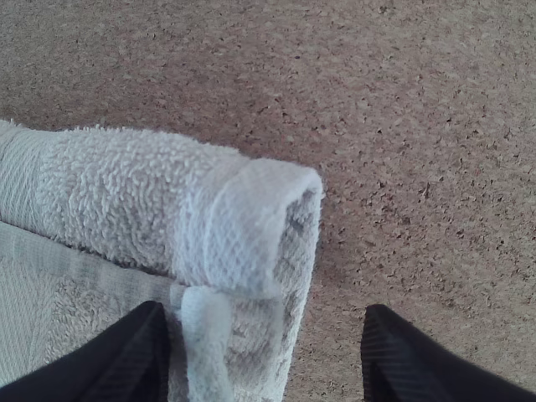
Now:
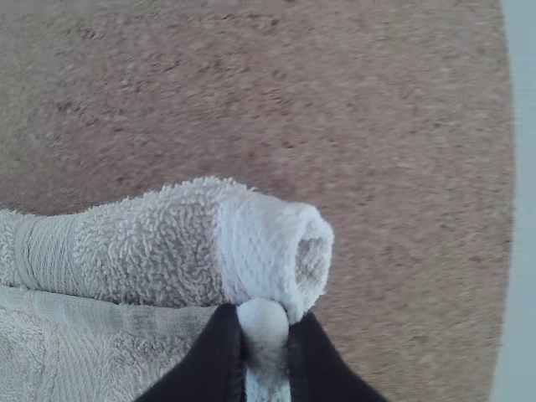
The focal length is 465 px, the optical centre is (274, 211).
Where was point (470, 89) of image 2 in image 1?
out of view
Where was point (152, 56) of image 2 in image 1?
out of view
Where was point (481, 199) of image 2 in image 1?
out of view
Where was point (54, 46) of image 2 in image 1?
out of view
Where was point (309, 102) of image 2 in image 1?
out of view
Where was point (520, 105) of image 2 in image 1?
out of view
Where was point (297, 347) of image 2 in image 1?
on the gripper
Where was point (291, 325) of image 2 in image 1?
on the gripper
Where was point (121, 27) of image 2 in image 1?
out of view
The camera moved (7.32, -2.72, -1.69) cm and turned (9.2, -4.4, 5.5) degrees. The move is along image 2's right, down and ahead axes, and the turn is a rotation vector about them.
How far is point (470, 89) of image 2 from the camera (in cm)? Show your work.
Same point in image 1: out of view, so can't triangulate
Depth ≈ 9.9 cm
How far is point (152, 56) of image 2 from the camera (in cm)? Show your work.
Same point in image 1: out of view, so can't triangulate
Depth ≈ 11.9 cm
